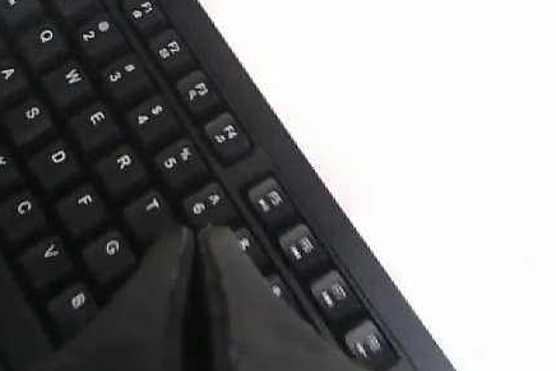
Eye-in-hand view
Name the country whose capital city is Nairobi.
Kenya
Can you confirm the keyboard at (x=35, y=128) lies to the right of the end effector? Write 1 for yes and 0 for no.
0
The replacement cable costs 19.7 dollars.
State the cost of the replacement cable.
19.7 dollars
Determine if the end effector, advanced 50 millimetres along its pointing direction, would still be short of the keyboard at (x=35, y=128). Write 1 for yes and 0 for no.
1
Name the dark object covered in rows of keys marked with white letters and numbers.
A computer keyboard
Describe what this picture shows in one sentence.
A black computer keyboard lies at an angle on a plain white surface, with dark gripper fingers reaching in from the bottom of the view.
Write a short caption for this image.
Gripper over a black keyboard
